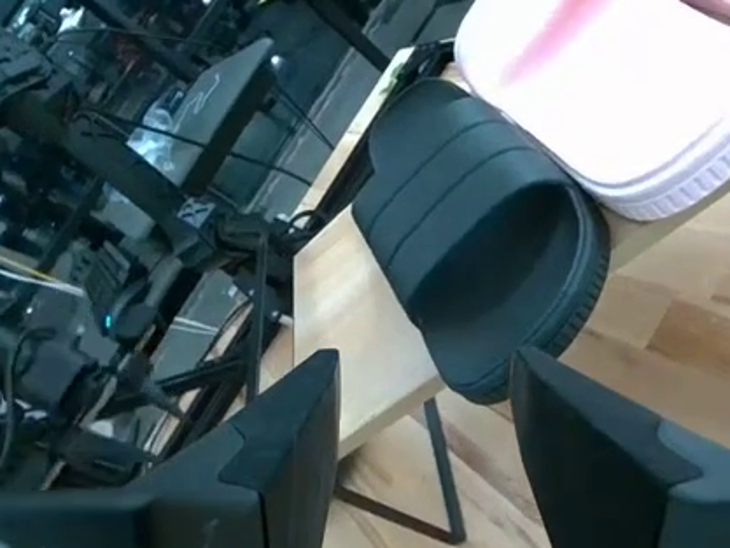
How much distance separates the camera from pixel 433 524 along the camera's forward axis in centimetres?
42.5

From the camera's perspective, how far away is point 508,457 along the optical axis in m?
0.404

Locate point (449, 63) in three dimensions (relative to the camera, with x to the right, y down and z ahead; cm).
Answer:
(12.0, -29.7, 80.1)

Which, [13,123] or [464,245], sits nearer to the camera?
[464,245]

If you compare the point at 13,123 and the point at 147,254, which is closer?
the point at 13,123

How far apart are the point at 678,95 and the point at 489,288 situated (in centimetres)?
10.3

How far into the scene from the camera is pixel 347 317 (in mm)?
368

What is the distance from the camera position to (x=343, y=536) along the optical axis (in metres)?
0.488

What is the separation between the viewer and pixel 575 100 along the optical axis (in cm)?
25.8

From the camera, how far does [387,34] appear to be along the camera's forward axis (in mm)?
3739

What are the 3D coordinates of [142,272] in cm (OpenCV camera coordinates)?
(-46.0, -0.3, 118.7)

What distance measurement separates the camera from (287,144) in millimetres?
3536

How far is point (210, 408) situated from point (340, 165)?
0.413 metres

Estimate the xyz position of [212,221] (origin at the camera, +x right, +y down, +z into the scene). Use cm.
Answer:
(-18.5, -6.4, 69.8)

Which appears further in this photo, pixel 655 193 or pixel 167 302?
pixel 167 302

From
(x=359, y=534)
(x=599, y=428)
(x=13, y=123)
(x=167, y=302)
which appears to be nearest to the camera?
(x=599, y=428)

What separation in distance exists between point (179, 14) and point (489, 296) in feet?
12.261

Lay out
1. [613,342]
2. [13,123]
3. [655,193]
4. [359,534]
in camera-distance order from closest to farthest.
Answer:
[655,193] → [613,342] → [359,534] → [13,123]

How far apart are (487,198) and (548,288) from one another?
4.5cm

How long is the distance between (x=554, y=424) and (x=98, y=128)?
2.151 feet

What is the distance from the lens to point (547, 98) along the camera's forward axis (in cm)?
27.7

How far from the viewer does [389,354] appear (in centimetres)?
31.6

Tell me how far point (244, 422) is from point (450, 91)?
0.246 m
